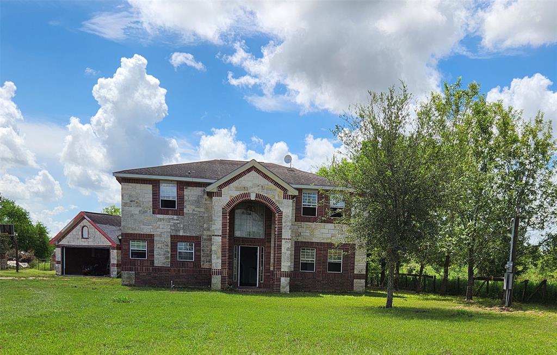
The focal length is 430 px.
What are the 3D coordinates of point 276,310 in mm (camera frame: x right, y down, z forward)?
(-81, 4394, 14055)

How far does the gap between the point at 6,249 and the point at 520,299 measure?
41.1 m

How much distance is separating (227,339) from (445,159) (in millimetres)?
10409

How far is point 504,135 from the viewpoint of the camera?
70.9 feet

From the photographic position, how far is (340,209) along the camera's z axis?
21.3m

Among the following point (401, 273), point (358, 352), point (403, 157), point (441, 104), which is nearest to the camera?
point (358, 352)

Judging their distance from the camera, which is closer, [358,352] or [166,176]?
[358,352]

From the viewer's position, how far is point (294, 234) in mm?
23766

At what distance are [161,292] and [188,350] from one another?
1112cm

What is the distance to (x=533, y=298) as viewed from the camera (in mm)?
22094

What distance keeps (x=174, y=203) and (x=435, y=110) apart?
45.6 ft

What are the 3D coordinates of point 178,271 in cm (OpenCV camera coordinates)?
(-536, 504, 2286)

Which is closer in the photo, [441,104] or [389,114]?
[389,114]

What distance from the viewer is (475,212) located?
21438 mm

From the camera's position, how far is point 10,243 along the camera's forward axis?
136ft

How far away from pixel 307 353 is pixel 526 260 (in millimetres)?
17750

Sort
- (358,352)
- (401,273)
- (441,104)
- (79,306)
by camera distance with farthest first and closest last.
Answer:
1. (401,273)
2. (441,104)
3. (79,306)
4. (358,352)

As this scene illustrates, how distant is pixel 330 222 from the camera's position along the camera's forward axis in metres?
24.1

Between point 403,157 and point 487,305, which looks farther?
point 487,305

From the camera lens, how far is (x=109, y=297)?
15.7 meters

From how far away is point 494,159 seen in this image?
21547 millimetres

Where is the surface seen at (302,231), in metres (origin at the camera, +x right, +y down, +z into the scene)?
(1.36, 3.04, 23.89)

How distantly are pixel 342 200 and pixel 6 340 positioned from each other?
481 inches
